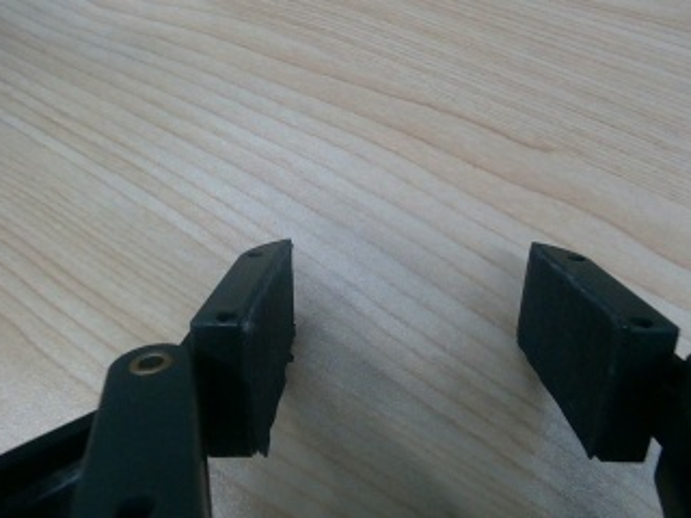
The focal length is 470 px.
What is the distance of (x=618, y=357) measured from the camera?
0.208 feet

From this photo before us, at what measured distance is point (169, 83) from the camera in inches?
6.02

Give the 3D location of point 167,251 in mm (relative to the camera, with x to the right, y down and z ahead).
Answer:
(-45, -2, 121)

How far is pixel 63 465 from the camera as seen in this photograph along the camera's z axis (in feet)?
0.210

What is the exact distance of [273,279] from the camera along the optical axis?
80 millimetres

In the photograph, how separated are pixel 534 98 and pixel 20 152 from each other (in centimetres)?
15.6

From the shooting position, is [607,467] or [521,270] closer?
[607,467]

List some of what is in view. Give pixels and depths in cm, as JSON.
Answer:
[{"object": "table", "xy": [445, 130], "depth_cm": 13.9}]

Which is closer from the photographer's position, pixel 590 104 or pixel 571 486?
pixel 571 486

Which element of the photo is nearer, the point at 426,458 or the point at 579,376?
the point at 579,376

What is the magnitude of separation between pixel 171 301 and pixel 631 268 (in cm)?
11.3

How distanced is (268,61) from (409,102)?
50 mm

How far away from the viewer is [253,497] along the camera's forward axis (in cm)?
9.1

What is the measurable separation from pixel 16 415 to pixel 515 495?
0.104 meters

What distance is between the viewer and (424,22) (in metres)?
0.166

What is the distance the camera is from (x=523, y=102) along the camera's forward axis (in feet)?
0.473

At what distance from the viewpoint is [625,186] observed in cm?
12.6

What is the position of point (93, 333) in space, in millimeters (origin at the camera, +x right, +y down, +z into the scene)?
(-58, 17, 110)
